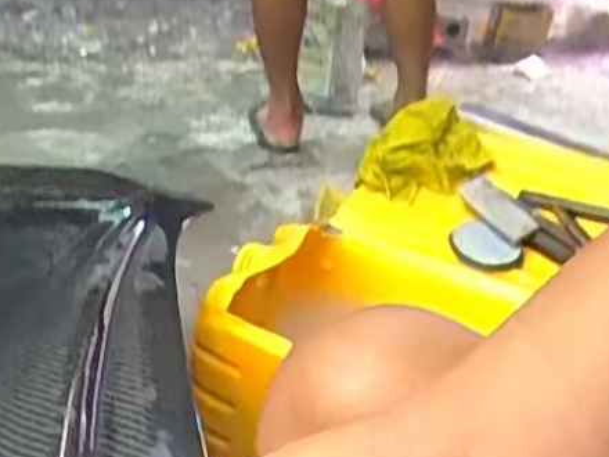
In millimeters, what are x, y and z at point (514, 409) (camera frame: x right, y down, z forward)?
(63, 55, 267)

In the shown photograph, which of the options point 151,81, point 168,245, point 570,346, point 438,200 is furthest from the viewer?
point 151,81

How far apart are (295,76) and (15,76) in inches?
30.14

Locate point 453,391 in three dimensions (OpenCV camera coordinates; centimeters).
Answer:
(4.9, 5.4, 28.9)

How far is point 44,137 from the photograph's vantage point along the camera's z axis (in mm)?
1845

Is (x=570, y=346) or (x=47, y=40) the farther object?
(x=47, y=40)

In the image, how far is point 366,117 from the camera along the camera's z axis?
219.2cm

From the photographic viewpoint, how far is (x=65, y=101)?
6.790 feet

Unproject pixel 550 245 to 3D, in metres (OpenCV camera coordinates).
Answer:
(0.272, 0.019, 0.976)

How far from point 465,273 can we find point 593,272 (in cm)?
66.1

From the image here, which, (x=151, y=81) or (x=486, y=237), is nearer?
(x=486, y=237)

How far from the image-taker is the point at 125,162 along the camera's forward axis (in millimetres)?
1769

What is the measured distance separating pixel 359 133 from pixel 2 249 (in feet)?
3.86

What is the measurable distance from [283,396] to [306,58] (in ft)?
5.89

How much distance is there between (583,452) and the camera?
25.3cm

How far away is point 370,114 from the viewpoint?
7.229 ft

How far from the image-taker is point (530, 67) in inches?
110.25

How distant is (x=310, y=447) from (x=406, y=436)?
33 mm

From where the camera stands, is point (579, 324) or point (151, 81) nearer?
point (579, 324)

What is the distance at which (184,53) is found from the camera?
2.71 meters

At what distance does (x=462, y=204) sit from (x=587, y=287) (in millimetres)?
783

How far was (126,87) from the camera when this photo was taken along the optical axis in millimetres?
2291

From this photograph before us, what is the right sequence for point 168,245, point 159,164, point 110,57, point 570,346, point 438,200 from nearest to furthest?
point 570,346
point 168,245
point 438,200
point 159,164
point 110,57
